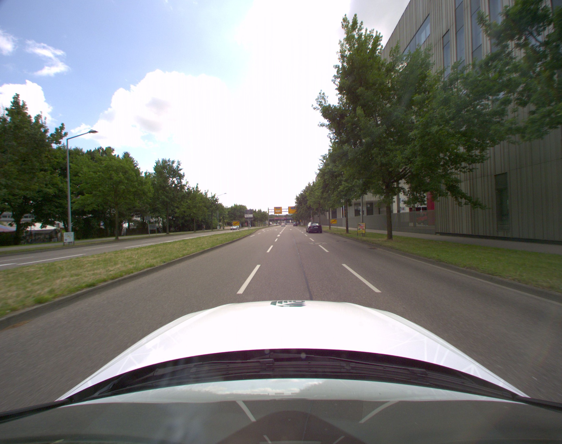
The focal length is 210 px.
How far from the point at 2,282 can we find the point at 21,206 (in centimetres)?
2628

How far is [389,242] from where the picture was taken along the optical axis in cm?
1190

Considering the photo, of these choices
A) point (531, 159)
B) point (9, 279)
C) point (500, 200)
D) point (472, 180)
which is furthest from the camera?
point (472, 180)

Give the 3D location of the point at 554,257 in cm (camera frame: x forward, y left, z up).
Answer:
(732, -937, -128)

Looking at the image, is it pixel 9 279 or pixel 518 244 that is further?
pixel 518 244

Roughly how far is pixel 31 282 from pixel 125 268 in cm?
172

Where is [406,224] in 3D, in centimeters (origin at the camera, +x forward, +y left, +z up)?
(2354, -1360, -39)

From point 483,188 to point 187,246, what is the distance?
1904cm

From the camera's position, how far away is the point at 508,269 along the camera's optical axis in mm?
5300

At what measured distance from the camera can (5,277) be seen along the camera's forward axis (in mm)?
5693

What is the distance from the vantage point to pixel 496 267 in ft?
18.5

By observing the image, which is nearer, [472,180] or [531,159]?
[531,159]

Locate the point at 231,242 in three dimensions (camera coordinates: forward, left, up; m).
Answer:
(15.18, 3.89, -1.57)

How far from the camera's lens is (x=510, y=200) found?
12437 mm

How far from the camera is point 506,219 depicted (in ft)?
43.2

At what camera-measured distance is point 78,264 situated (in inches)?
285

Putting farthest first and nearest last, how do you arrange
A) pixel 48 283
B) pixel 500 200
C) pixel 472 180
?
pixel 472 180 → pixel 500 200 → pixel 48 283

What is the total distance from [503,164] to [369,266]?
13.0 m

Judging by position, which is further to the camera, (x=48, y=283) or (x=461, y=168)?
(x=461, y=168)

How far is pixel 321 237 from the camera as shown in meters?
19.6

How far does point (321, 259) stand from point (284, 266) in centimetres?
186

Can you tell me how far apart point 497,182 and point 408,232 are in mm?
10161

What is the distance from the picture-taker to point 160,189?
30.7 meters
